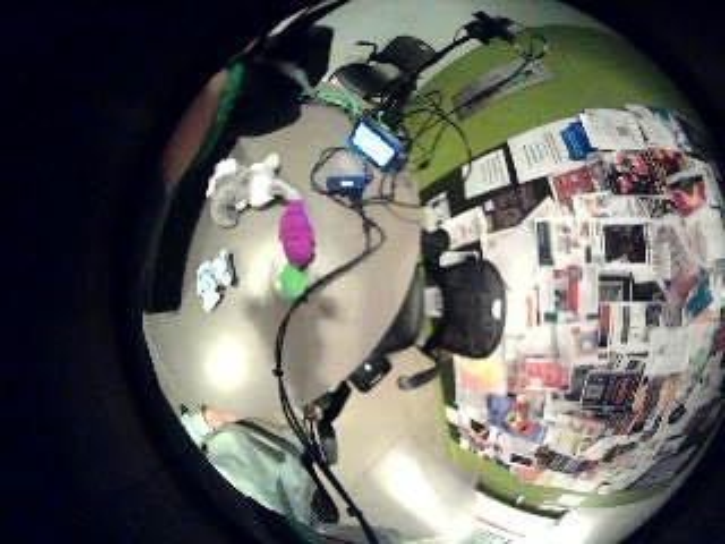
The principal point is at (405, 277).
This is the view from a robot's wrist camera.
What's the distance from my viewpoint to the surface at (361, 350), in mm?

About 388 mm.

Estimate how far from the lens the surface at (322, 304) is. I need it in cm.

34.1 cm, roughly.

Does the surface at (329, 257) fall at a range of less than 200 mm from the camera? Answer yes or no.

no

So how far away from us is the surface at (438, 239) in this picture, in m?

1.049 m, roughly.

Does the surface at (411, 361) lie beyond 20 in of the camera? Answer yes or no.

yes

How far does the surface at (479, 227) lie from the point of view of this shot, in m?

Roughly 0.871 m.

